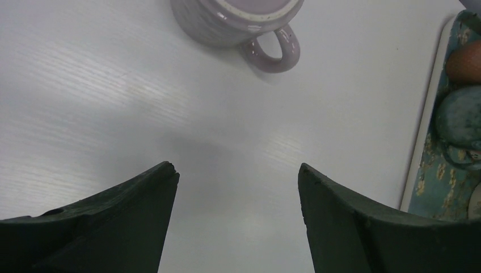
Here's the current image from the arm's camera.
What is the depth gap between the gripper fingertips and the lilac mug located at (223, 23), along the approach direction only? 8.8 cm along the approach axis.
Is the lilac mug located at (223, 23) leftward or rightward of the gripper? Left, no doubt.
